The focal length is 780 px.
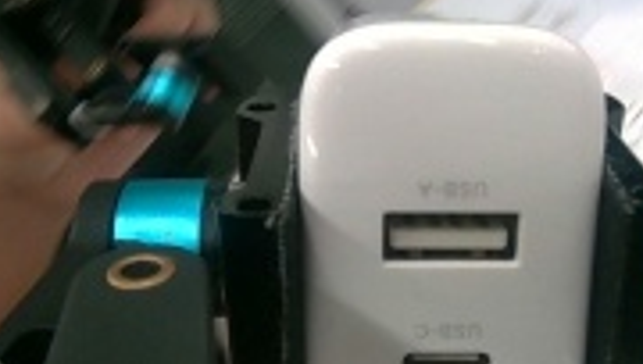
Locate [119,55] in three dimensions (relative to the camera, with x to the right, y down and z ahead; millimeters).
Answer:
(-63, -40, 249)

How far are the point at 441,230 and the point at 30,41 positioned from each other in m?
0.223

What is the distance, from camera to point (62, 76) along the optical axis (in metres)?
0.256

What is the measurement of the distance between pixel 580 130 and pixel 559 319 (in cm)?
2.1

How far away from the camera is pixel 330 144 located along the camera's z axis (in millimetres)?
80

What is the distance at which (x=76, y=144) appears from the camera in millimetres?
250

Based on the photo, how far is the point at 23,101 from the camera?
0.913ft

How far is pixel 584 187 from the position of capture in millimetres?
79

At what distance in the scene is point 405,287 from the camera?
0.082 meters

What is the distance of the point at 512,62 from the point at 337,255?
0.027 meters

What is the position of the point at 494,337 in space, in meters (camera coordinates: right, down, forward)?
(0.019, 0.017, 0.083)

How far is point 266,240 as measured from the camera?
0.256 ft

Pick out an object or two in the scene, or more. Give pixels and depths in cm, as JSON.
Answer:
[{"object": "charger", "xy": [451, 262], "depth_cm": 8.2}]

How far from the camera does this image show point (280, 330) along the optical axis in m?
0.080
